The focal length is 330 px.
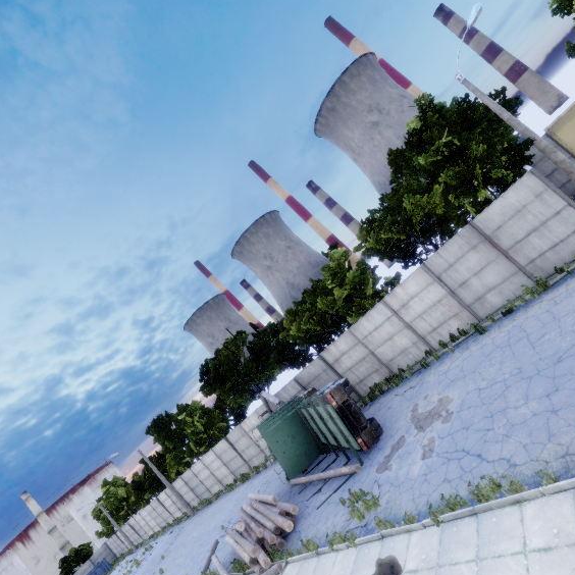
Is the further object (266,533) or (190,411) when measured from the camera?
(190,411)

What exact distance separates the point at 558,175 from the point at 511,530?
19833mm

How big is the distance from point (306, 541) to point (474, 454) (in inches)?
264

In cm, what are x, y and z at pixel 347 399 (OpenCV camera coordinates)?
(264, 494, 1438)

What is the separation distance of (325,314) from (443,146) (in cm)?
1166

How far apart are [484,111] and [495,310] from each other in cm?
1107

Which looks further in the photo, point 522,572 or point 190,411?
point 190,411

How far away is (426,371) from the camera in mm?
15513

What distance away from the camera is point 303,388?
856 inches

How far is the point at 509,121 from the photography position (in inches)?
600

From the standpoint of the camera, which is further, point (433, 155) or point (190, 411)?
point (190, 411)

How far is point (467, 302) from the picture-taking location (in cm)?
1510

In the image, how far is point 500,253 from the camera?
13.8 metres

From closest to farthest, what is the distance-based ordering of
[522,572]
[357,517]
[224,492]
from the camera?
1. [522,572]
2. [357,517]
3. [224,492]

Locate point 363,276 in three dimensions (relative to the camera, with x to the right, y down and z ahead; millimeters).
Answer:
(4421, -611, 18881)

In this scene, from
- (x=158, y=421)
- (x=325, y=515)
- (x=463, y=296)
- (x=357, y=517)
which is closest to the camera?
(x=357, y=517)

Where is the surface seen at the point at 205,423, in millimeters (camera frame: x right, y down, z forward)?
(-8624, 14360, 34484)

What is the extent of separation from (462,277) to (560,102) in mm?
93082

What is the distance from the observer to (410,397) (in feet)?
48.2

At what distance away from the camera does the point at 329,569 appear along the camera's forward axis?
31.7 feet

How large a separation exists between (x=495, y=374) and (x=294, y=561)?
31.3ft

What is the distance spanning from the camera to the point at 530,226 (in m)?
12.9

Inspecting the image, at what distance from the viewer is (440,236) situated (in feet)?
61.0
